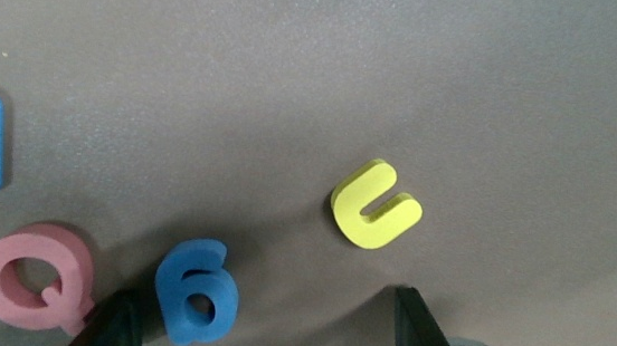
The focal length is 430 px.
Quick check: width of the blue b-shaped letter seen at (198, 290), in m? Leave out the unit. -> 0.024
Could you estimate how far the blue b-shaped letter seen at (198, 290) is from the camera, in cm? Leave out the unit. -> 13.6
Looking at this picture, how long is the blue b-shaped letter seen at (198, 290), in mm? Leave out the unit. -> 34
